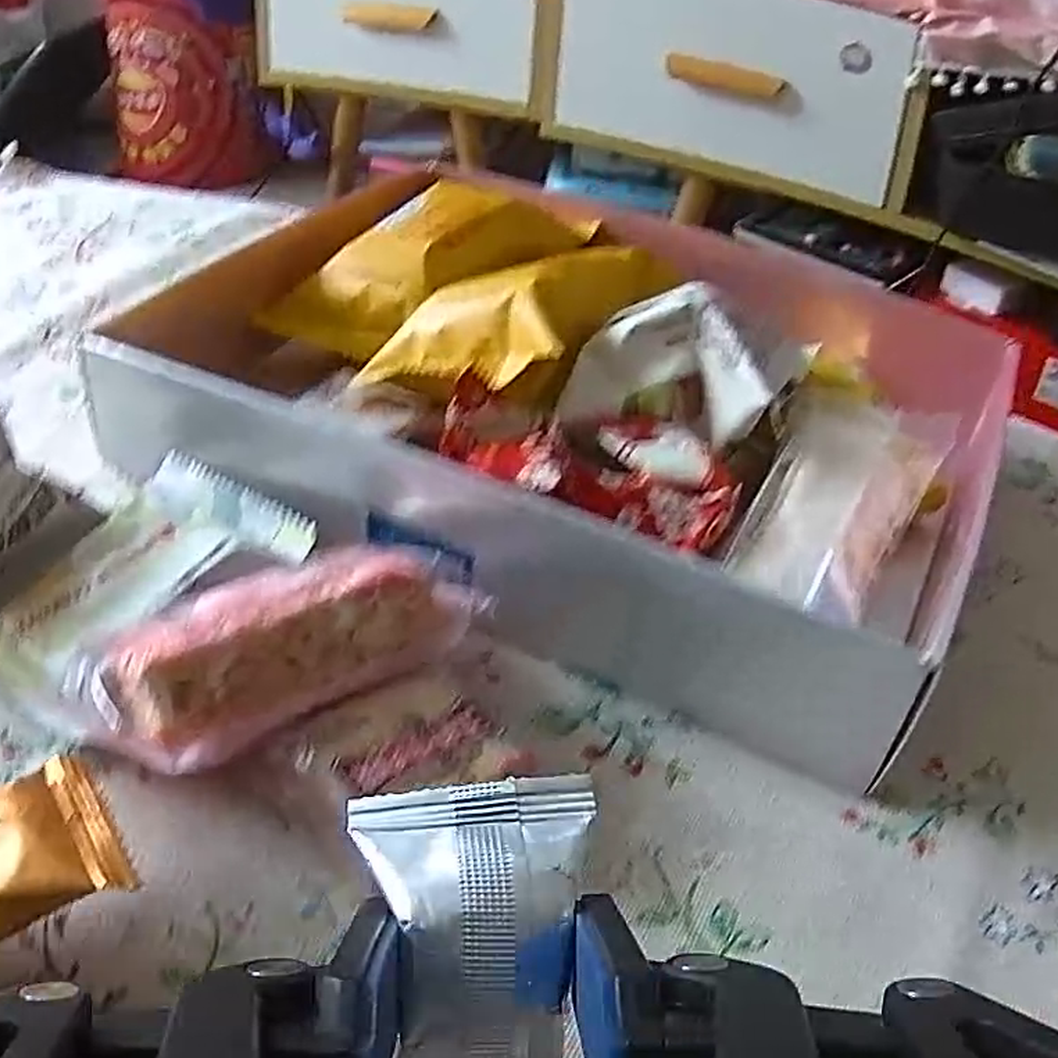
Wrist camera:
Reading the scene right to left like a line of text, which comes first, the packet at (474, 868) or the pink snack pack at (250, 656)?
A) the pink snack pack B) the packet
B

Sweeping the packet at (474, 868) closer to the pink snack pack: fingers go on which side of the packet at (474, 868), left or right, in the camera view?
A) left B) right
B

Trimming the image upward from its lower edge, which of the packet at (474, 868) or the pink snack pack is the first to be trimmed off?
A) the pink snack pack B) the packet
B

